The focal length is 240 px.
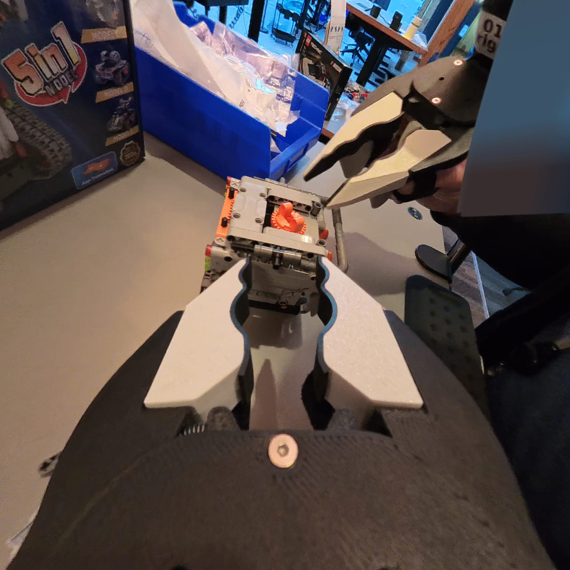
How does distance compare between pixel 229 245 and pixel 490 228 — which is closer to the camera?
pixel 229 245

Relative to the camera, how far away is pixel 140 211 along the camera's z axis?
0.273 meters

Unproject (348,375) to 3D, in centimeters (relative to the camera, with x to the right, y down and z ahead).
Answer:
(1.8, 2.6, 6.8)

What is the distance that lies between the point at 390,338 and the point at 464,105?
21.1 cm

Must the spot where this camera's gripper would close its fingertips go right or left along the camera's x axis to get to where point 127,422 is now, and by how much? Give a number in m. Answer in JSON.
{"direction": "left", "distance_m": 0.038}

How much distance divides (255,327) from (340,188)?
5.98 inches

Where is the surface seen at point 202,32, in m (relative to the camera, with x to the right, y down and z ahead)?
(-0.133, -0.409, 0.387)

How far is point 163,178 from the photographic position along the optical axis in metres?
0.312

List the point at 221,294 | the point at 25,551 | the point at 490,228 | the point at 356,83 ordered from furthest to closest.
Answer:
the point at 356,83
the point at 490,228
the point at 221,294
the point at 25,551

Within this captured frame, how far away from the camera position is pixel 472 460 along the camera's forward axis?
51mm

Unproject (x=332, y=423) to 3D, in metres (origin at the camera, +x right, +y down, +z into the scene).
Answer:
(0.011, 0.033, 0.057)

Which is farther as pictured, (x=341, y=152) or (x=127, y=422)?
(x=341, y=152)

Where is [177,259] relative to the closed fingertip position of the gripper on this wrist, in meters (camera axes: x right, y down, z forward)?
(-0.116, -0.012, 0.105)

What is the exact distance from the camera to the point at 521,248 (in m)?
0.305

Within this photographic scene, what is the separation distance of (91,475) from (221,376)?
0.103 ft

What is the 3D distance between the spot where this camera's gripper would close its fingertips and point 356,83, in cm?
258.1

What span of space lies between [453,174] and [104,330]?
1.082 ft

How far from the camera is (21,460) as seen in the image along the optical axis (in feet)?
0.486

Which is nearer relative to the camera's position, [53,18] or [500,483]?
[500,483]

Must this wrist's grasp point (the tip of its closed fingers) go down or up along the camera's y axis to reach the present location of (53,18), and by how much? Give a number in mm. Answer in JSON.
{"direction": "up", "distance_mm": 170}

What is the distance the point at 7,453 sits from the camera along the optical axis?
0.485 ft

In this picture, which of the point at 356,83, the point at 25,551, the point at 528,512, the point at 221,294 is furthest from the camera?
the point at 356,83

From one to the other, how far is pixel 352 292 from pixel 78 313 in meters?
0.225

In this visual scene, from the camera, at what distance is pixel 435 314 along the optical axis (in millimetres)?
314

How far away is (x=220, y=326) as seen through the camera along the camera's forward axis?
0.280 feet

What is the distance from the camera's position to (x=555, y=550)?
178 mm

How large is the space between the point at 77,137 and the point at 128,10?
0.116 metres
